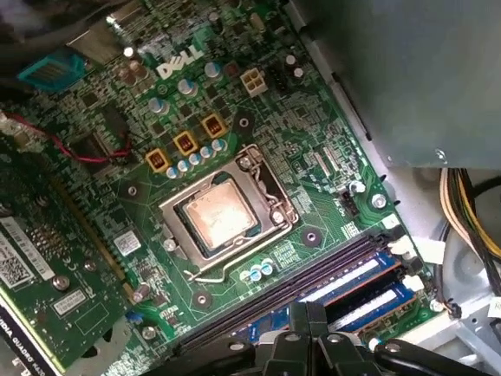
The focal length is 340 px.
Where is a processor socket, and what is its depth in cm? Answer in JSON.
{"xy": [231, 212], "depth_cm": 19.2}
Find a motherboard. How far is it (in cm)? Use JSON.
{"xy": [193, 189], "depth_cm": 19.2}
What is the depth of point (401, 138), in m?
0.156
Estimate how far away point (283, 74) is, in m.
0.187
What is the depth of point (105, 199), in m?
0.198
